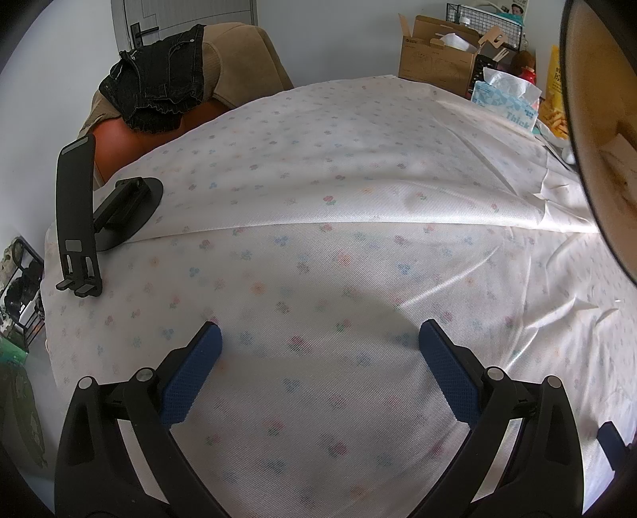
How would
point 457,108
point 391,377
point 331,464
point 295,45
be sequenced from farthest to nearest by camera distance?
point 295,45 → point 457,108 → point 391,377 → point 331,464

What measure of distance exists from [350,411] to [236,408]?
0.05 meters

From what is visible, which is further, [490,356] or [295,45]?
[295,45]

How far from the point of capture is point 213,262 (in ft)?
0.46

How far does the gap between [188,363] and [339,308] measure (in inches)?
3.01

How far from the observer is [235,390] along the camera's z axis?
0.10 meters

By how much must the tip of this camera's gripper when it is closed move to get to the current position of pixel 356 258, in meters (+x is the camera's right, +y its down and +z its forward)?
(0.022, -0.033, 0.010)

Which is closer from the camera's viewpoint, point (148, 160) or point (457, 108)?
point (148, 160)

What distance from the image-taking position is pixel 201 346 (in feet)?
0.29

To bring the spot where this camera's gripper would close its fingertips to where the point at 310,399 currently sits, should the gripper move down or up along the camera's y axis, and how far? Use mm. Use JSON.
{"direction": "down", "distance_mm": 30}

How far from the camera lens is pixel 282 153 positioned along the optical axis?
206 mm

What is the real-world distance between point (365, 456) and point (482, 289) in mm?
114

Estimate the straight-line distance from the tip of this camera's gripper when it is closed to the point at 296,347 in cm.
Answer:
2.4

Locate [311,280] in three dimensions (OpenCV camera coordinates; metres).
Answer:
(-0.004, 0.014, 0.132)

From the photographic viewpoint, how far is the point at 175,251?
14.5 cm

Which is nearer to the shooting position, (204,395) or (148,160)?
(204,395)

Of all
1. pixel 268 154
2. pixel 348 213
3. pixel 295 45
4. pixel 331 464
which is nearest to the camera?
pixel 331 464

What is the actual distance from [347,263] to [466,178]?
0.486 feet

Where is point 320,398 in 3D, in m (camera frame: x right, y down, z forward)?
(0.001, 0.064, 0.096)

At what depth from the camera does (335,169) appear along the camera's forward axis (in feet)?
0.61

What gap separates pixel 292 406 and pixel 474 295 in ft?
0.38

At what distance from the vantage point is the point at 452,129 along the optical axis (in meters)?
0.25

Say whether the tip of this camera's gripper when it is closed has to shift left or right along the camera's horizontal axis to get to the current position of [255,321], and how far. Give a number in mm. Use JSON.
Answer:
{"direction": "left", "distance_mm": 32}

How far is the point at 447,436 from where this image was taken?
3.13 inches

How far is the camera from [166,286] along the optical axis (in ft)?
0.42

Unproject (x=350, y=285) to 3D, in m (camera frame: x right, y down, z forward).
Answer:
(0.017, 0.017, 0.130)

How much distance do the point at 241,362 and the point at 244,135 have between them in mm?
222
